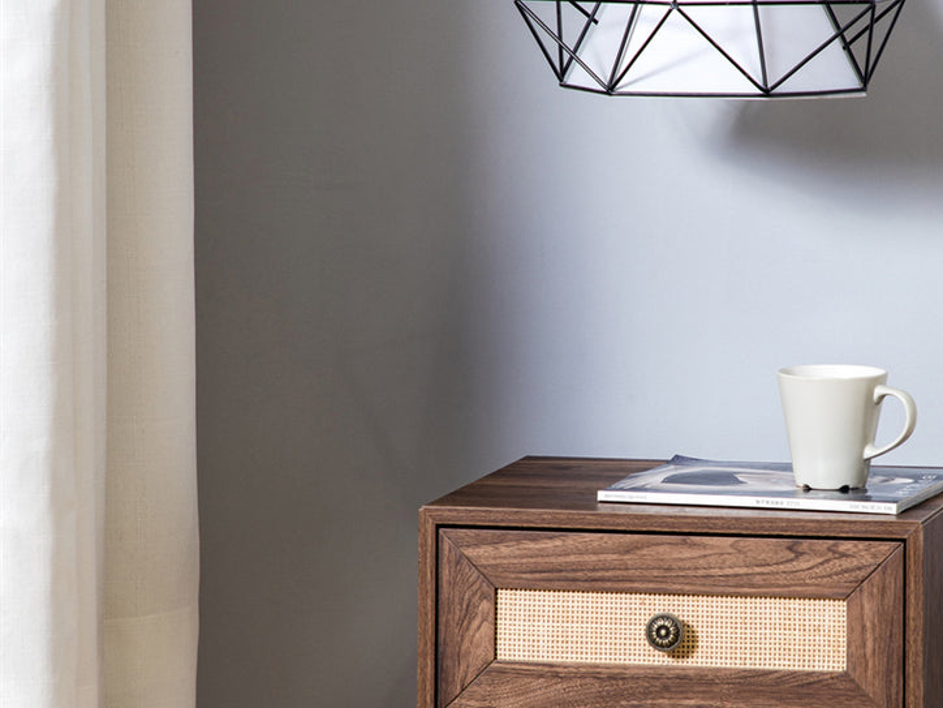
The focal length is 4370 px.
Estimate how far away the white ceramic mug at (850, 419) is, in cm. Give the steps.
Edges: (784, 419), (917, 419)
Physical size ≈ 10.7 cm
Size in pixels = 917 - 784 = 133 px
Depth = focal length · physical size / size in pixels = 4370 · 10.7 / 133 = 351.6 cm
